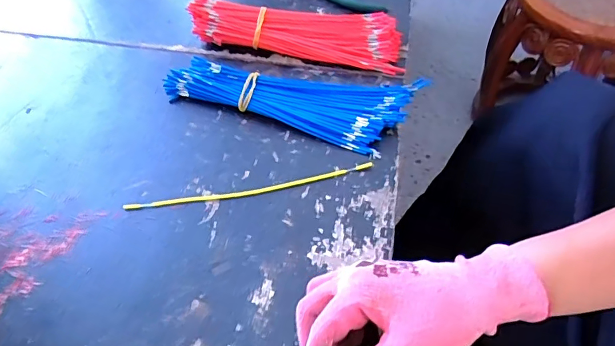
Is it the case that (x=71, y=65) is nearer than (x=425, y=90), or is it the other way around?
(x=71, y=65)

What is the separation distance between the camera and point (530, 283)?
271 millimetres

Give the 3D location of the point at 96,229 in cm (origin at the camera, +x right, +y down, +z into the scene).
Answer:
(-18.6, 5.0, 39.1)

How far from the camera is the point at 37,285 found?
36.3cm

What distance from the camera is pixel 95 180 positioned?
424 mm

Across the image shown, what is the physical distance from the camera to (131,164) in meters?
0.435

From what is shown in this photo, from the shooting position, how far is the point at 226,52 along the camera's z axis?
20.58 inches

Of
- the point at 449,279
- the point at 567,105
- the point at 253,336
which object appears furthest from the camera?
the point at 567,105

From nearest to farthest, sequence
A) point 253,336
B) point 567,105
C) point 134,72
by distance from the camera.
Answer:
point 253,336, point 567,105, point 134,72

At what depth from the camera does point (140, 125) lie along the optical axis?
1.525 ft

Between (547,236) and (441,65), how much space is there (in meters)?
1.100

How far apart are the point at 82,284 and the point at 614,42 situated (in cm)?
93.0

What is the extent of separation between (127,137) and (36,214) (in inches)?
4.30

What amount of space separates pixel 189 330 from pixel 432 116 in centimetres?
98.7

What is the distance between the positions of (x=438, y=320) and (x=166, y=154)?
0.299 m

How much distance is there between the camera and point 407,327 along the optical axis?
26.5cm

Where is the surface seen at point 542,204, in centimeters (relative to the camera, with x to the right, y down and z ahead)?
(22.6, 2.9, 43.8)

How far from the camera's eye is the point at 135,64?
51.5 centimetres

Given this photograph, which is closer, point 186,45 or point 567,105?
point 567,105

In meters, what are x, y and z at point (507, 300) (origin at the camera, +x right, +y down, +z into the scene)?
(0.117, 0.074, 0.270)

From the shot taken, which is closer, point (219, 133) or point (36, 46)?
point (219, 133)

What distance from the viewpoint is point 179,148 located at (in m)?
0.446

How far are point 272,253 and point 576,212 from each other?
28.8cm
